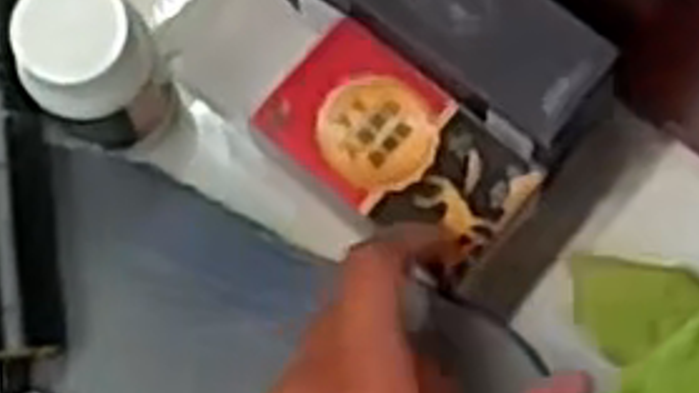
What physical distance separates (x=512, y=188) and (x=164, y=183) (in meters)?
0.136

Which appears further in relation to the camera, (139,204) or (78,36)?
(139,204)

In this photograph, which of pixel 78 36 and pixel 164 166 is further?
pixel 164 166

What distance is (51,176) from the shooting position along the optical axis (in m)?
0.640

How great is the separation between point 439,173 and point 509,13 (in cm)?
6.1

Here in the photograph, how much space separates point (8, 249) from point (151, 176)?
2.32 inches

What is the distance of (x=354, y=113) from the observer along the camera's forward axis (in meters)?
0.592

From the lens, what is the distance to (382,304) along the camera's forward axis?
20.60 inches

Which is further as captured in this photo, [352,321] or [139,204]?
[139,204]

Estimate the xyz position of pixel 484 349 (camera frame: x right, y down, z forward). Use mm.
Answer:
(46, 51, 581)

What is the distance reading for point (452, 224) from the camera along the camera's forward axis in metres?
0.578

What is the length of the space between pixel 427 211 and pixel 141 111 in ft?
0.388

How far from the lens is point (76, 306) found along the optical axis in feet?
2.079

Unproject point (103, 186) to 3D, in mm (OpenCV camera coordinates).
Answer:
(-91, -4, 641)

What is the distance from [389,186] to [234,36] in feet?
0.310

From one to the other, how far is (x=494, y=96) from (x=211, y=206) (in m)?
0.128

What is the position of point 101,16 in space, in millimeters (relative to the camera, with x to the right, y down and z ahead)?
(-82, -60, 574)

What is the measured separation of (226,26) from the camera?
639mm

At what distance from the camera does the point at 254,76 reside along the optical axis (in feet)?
2.082

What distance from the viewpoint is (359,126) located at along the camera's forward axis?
59.1cm

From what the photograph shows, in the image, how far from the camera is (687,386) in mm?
521
